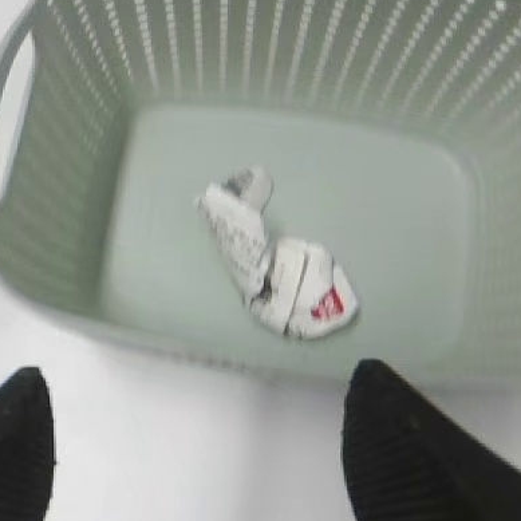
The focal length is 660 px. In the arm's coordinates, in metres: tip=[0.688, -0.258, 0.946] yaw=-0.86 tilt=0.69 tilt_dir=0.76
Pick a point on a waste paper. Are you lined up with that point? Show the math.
Waste paper: at (276, 260)
Going straight down, the gripper lands at: (209, 440)
Gap right in the picture ~ 0.028 m
Gap up in the picture ~ 0.071 m
Picture right, in the arm's axes = (cos(yaw), sin(yaw)) = (cos(-0.86), sin(-0.86)) = (0.652, -0.758)
Picture up, in the arm's axes = (-sin(yaw), cos(yaw)) = (0.758, 0.652)
Move = gap right * picture right + gap up * picture up = 0.028 * (0.652, -0.758) + 0.071 * (0.758, 0.652) = (0.072, 0.025) m
Target = tip + move = (0.688, -0.258) + (0.072, 0.025) = (0.760, -0.233) m
Distance to move = sqrt(0.072**2 + 0.025**2) = 0.076 m
Lined up (within 0.02 m)? 0.076 >= 0.02, so no
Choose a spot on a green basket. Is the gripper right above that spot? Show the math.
Green basket: at (47, 251)
Going straight down, the gripper lands at: (209, 440)
Gap right in the picture ~ -0.059 m
Gap up in the picture ~ 0.067 m
Picture right, in the arm's axes = (cos(yaw), sin(yaw)) = (cos(-0.86), sin(-0.86)) = (0.652, -0.758)
Picture up, in the arm's axes = (-sin(yaw), cos(yaw)) = (0.758, 0.652)
Move = gap right * picture right + gap up * picture up = -0.059 * (0.652, -0.758) + 0.067 * (0.758, 0.652) = (0.012, 0.088) m
Target = tip + move = (0.688, -0.258) + (0.012, 0.088) = (0.700, -0.170) m
Distance to move = sqrt(0.012**2 + 0.088**2) = 0.089 m
Lined up (within 0.02 m)? 0.089 >= 0.02, so no
